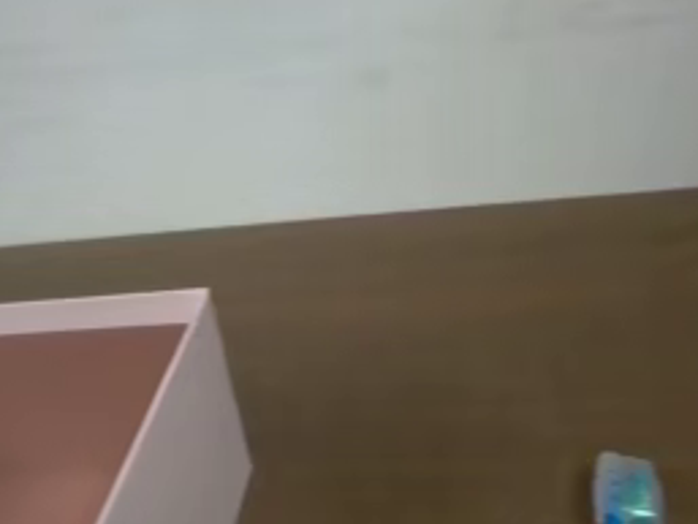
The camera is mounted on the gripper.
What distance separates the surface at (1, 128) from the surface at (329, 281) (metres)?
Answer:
about 0.288 m
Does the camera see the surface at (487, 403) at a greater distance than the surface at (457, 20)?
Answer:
no
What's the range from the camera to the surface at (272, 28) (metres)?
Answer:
about 0.597 m
